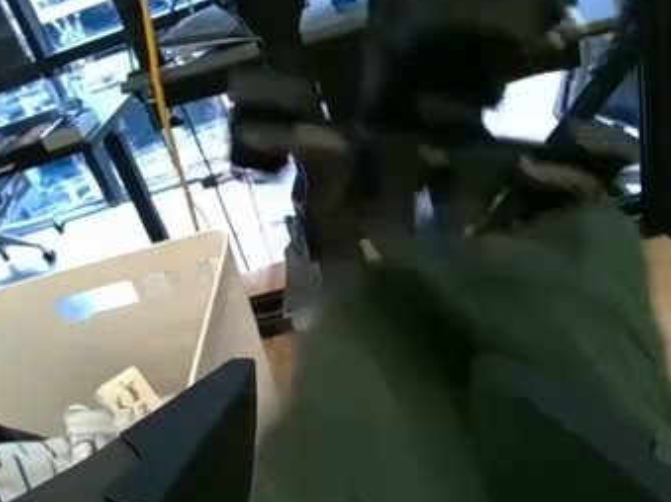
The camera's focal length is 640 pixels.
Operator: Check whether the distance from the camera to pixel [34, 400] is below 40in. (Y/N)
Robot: Y
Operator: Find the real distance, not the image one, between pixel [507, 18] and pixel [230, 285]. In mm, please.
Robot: Roughly 310mm
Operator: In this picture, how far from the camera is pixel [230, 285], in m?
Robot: Roughly 0.51m
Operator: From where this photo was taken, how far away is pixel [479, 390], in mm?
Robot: Roughly 102mm
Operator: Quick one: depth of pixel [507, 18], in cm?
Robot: Roughly 27cm
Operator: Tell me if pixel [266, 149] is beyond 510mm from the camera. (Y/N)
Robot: N
